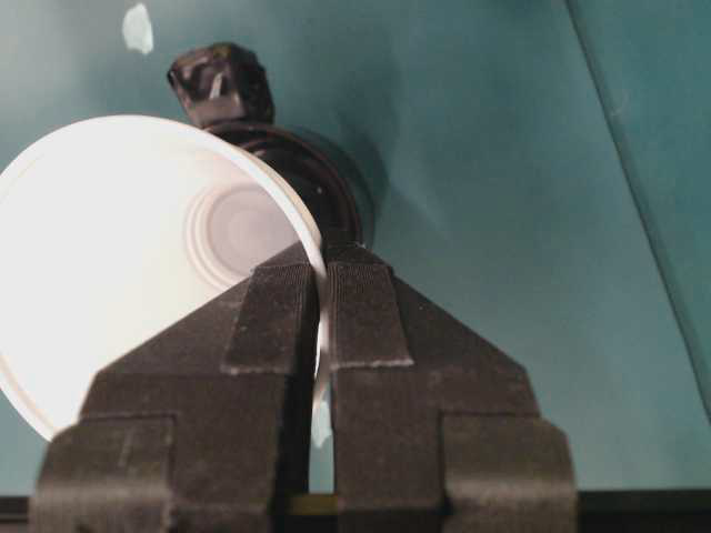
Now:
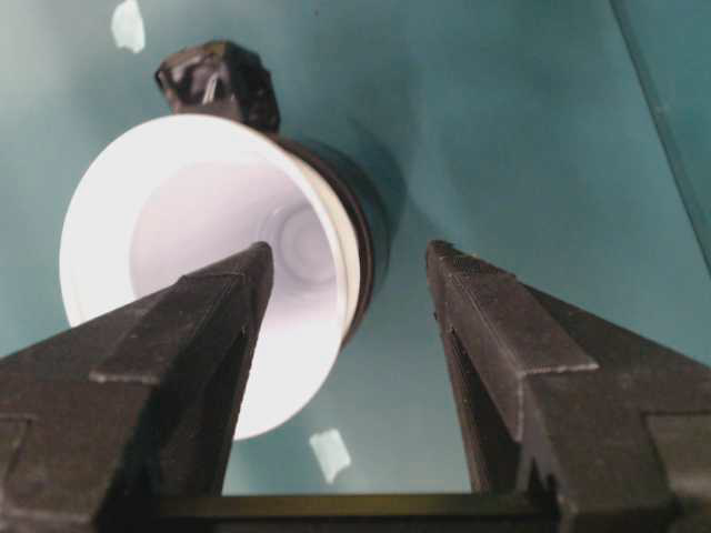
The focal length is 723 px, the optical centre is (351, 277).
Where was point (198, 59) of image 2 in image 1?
[205, 60]
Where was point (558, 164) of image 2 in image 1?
[523, 156]
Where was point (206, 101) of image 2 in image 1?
[212, 97]
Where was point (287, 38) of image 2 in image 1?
[282, 39]
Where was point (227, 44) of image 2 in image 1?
[229, 47]
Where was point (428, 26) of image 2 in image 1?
[408, 30]
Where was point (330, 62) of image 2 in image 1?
[321, 61]
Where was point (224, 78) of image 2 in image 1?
[228, 76]
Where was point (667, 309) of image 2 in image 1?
[617, 285]
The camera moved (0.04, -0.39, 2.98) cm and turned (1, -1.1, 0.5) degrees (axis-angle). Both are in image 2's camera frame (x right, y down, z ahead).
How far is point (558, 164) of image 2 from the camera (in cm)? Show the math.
In image 1: (523, 156)
Lens distortion: small
Without the rotation = (523, 156) rotated by (-1, 1.1, -0.5) degrees = (536, 167)
Shift in x = 536 - 558 = -22 px
Pixels from centre = 536 - 351 = 185 px
Depth = (focal length * move right - pixels from centre * move ahead) / shift = (723 * 0.04 - 185 * 2.98) / (-22) = (28.92 - 551.3) / (-22) = -522.38 / (-22) = 23.7 cm
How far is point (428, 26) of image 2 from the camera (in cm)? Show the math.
In image 1: (408, 30)
Lens distortion: small
Without the rotation = (408, 30) rotated by (-1, 1.1, -0.5) degrees = (420, 43)
Shift in y = 43 - 26 = 17 px
Pixels from centre = 43 - 277 = -234 px
Depth = (focal length * move down - pixels from centre * move ahead) / shift = (723 * (-0.39) - (-234) * 2.98) / 17 = (-281.97 - (-697.32)) / 17 = 415.35 / 17 = 24.4 cm
